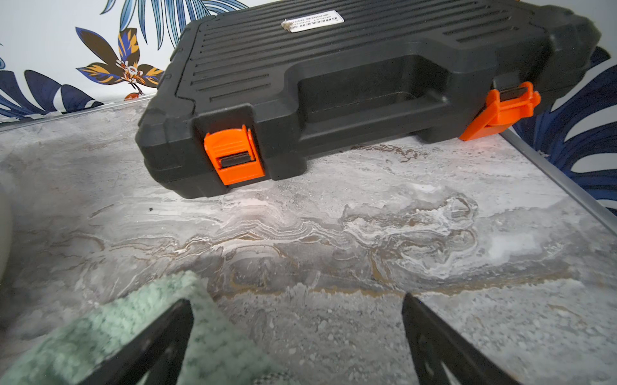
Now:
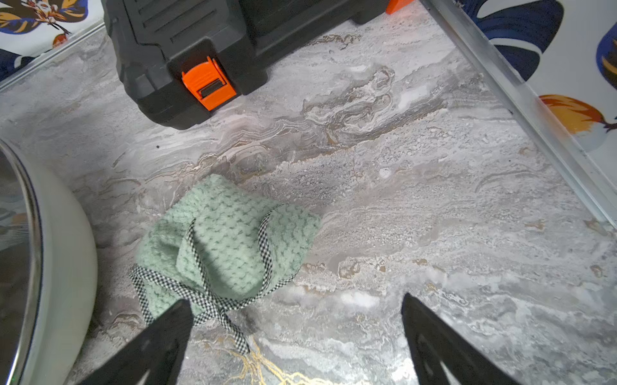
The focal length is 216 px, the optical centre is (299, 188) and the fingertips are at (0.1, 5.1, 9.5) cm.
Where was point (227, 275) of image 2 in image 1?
out of view
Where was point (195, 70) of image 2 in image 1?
[222, 133]
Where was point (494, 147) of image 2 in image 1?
out of view
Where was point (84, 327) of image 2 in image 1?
out of view
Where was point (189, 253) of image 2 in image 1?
out of view
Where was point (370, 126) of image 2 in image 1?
[443, 271]
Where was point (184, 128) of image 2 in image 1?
[189, 197]
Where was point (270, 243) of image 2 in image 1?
out of view
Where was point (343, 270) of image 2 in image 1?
out of view
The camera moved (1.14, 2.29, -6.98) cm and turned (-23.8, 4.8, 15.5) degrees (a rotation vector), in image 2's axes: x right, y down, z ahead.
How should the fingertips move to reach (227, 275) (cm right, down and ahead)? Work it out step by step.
Match in image 1: out of view, so can't triangulate
Depth: about 19.1 cm
Right of the camera: about -6.3 cm
Down from the camera: about 7.2 cm
Offset = (right, down, depth) - fingertips = (-6.3, 7.2, 19.1) - (0.1, 5.1, 9.5) = (-6.4, 2.1, 9.6) cm
Would the fingertips close on that exact spot? no
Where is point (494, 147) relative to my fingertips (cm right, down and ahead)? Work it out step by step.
Match in image 1: out of view, so can't triangulate
Depth: about 19.9 cm
Right of the camera: about 18.0 cm
Down from the camera: about -3.6 cm
Offset = (right, down, depth) - fingertips = (18.0, -3.6, 19.9) - (0.1, 5.1, 9.5) = (17.9, -8.7, 10.4) cm
Would the fingertips close on that exact spot? no
